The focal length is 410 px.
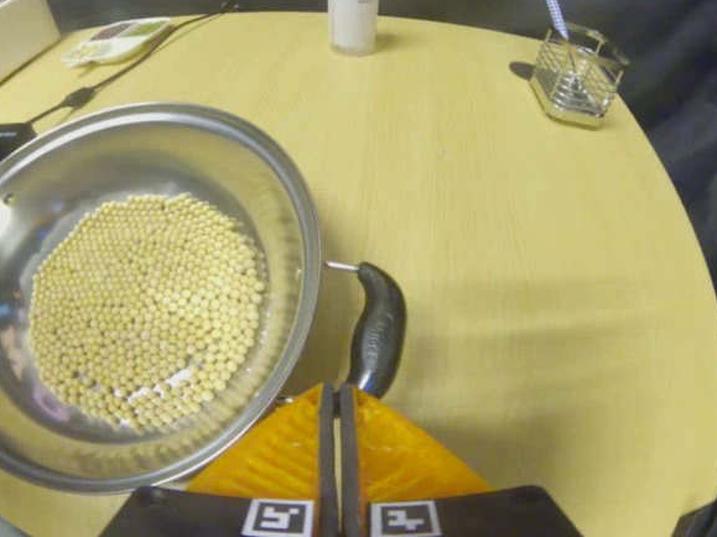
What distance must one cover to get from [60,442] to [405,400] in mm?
204

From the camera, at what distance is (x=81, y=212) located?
253 mm

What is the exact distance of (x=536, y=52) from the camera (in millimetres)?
472

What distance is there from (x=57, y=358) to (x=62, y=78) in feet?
1.581

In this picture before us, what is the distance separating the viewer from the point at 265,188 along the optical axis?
0.220m

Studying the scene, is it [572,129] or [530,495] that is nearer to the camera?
[530,495]

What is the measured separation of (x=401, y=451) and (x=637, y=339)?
233mm

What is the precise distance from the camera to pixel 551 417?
210 millimetres

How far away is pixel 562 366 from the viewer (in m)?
0.228

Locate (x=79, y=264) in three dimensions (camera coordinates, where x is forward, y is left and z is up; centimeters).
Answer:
(24.0, 20.3, -0.2)

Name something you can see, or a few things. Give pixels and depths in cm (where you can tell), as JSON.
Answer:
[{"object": "small divided dish", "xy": [118, 40], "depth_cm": 41.8}, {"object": "pot", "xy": [118, 295], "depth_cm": 23.5}, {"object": "clear square holder", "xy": [577, 76]}, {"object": "wooden table", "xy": [510, 245], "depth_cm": 27.9}, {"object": "dark handle", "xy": [377, 329]}]

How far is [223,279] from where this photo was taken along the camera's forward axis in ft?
0.802

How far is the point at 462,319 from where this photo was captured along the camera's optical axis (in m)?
0.246

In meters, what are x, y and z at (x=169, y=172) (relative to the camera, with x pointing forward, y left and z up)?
(0.257, 0.138, 0.077)

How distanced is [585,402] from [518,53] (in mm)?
517

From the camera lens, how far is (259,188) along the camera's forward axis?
0.741 ft

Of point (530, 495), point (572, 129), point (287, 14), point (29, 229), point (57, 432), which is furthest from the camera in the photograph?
point (287, 14)

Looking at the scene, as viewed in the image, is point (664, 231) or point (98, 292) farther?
point (664, 231)
